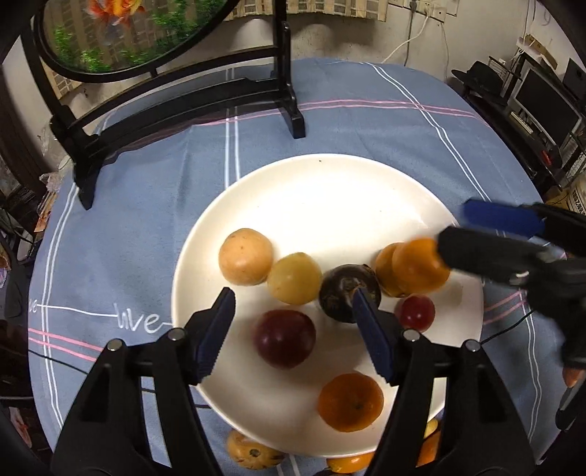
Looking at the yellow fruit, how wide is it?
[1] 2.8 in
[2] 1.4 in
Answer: [2]
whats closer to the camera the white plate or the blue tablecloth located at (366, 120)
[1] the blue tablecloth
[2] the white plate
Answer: [2]
